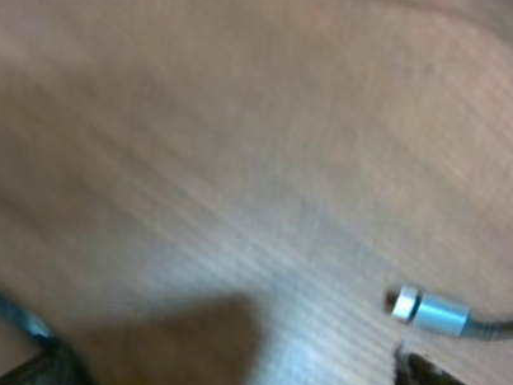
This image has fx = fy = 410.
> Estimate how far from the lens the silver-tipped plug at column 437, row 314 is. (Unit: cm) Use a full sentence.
The estimated depth of the silver-tipped plug at column 437, row 314 from the camera is 15.6 cm.
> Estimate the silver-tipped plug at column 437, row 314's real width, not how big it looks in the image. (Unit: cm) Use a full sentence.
Measured across, the silver-tipped plug at column 437, row 314 comes to 1.3 cm.
